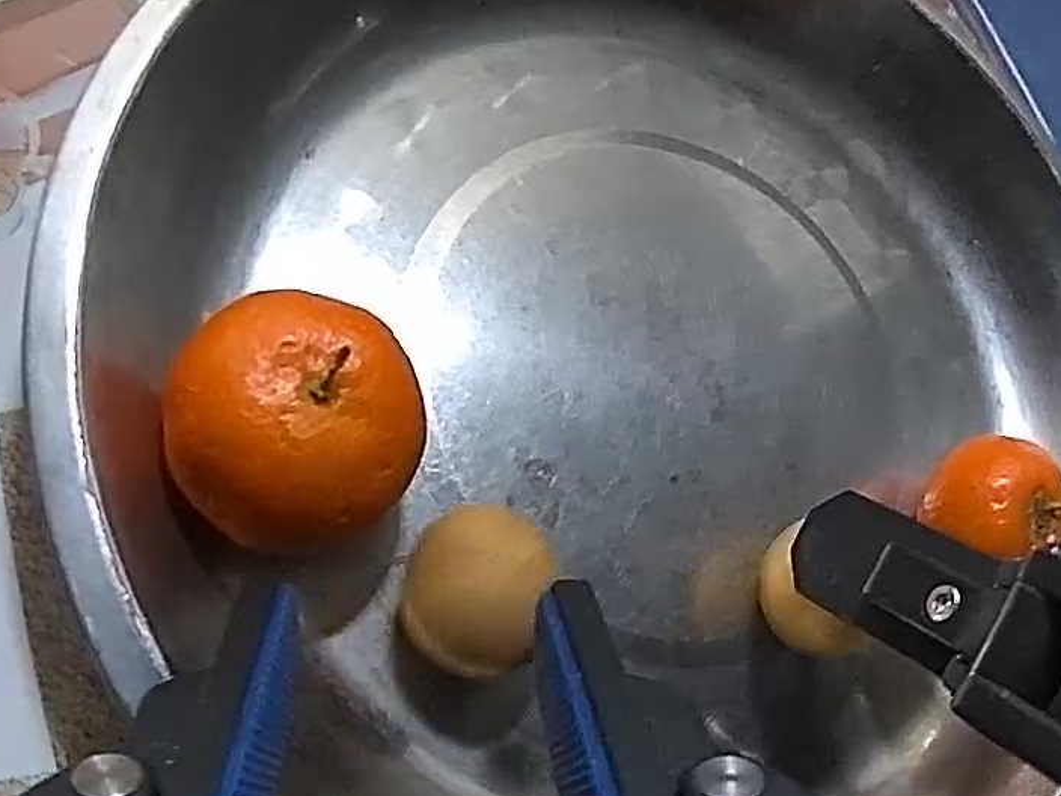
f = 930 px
1. Scanning the photo from right to left, which object comes up first: the large orange mandarin seen at [294, 403] or the small round tan fruit seen at [478, 573]? Return JSON.
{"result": "the small round tan fruit"}
2. If the arm slides the large orange mandarin seen at [294, 403] to the left in the image, does that move it away from or toward the small round tan fruit seen at [478, 573]? Return JSON.
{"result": "away from"}
